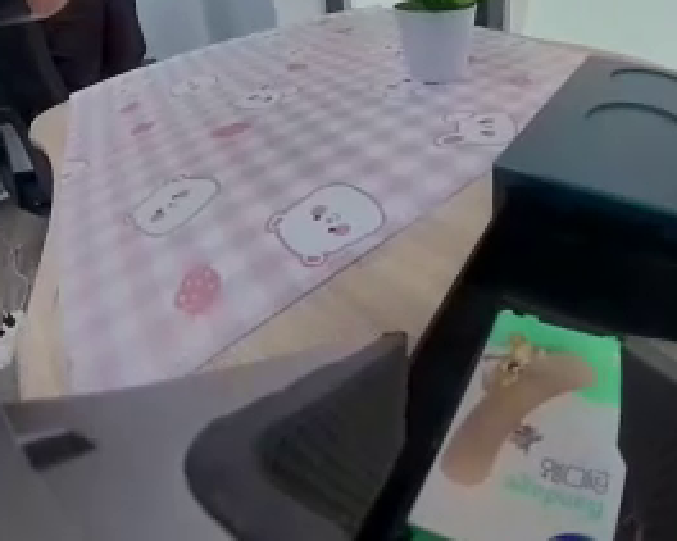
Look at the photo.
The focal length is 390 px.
The point at x=439, y=342 to the small green-and-white package at x=521, y=465, how far? Measure in inches.
2.4
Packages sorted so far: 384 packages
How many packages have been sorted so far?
So far, 384 packages have been sorted.
Please report the distance between the lens and the small green-and-white package at x=521, y=465. Measure in inches.
5.5
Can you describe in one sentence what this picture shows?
A table with a checked, cartoon-printed cloth and a potted plant is seen from a gripper camera, with a green-and-white package by a dark box-like object in the foreground.
Would you say pixel x=321, y=175 lies more than 30in from where the camera is? (Y/N)
N
Depth to the point at x=439, y=342, please. Measure in inches.
6.8
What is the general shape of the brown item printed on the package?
A curved strip with rounded ends
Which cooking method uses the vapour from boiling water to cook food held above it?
Steaming
